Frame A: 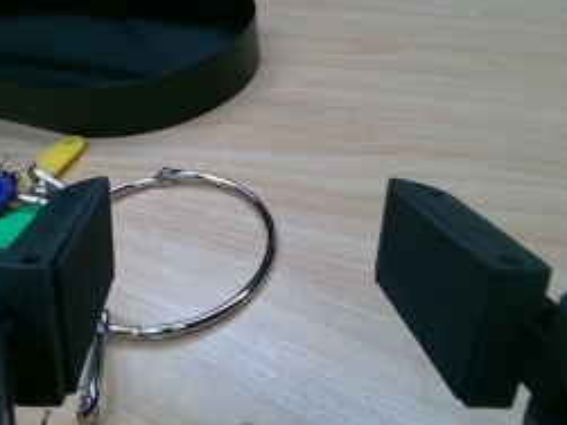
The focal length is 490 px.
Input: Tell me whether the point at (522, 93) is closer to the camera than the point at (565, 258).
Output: no
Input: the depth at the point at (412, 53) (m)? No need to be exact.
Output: 0.29 m
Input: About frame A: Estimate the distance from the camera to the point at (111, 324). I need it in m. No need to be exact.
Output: 0.16 m
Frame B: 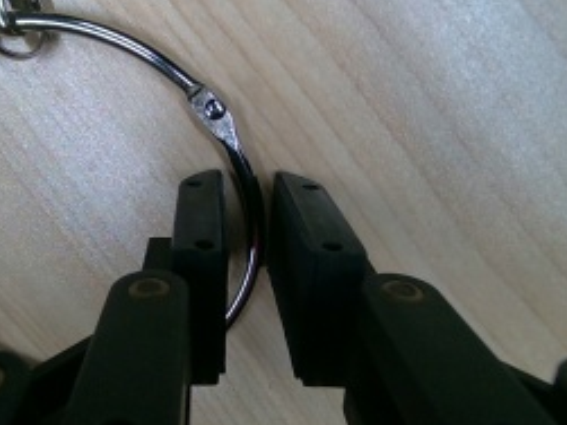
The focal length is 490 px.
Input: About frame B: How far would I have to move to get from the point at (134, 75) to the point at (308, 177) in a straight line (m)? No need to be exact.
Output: 0.04 m
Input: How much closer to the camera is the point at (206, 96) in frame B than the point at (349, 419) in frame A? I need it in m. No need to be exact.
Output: 0.04 m
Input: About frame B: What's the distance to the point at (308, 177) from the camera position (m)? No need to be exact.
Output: 0.11 m
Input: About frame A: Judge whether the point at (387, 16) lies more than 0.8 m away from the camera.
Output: no
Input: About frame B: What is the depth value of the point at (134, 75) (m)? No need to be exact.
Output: 0.10 m
